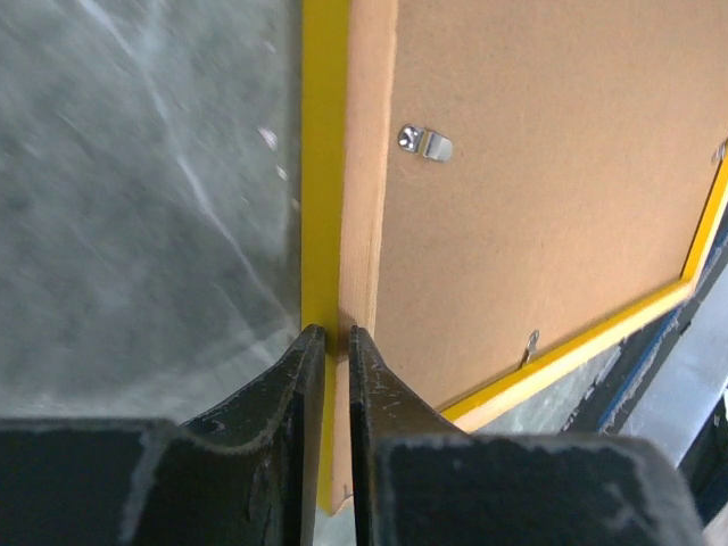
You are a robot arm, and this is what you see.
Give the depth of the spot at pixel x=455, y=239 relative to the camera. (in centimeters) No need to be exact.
18 cm
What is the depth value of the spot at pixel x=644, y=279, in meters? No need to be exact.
0.33 m
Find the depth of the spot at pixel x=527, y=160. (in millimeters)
193 mm
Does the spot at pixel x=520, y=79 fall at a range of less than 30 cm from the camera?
yes
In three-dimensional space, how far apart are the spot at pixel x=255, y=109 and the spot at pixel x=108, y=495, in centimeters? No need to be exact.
11 cm
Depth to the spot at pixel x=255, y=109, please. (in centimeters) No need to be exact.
12 cm
